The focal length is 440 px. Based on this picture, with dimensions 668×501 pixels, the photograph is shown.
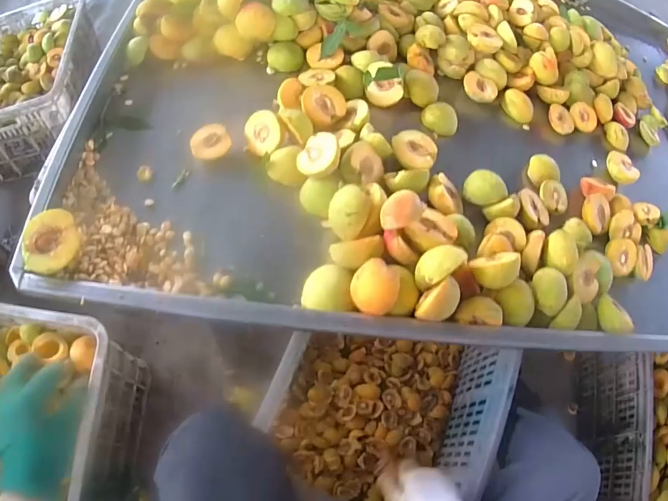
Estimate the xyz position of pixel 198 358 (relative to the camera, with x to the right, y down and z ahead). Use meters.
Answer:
(-0.276, 0.226, 0.863)

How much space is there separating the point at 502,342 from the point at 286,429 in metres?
0.44

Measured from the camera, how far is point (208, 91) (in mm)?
681

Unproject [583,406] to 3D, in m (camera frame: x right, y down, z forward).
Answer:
(0.653, 0.371, 0.934)

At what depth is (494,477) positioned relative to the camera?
1.868ft

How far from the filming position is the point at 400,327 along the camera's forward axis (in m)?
0.47

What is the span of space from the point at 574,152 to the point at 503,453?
1.818 feet

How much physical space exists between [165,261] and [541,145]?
27.07 inches

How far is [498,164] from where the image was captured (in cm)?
75.8

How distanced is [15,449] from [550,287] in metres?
0.60

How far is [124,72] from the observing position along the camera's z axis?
26.30 inches

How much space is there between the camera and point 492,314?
1.593 ft

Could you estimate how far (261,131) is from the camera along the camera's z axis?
1.935 feet

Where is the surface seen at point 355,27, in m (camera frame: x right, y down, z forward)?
(0.053, -0.388, 0.702)

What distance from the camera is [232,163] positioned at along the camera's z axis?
602mm

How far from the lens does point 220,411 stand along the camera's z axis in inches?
19.45

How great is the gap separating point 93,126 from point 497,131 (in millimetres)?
698
